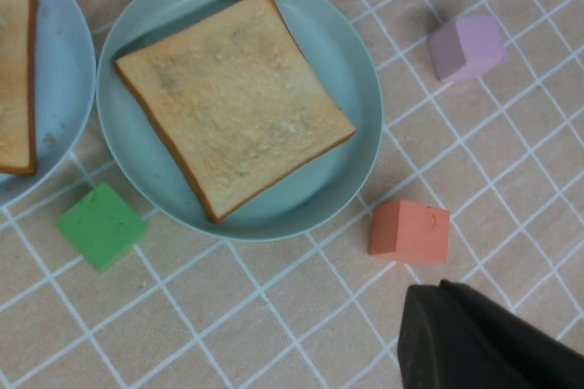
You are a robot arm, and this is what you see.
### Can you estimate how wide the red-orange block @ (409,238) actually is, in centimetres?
about 4.8 centimetres

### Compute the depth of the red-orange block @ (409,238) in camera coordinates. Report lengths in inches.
about 12.1 inches

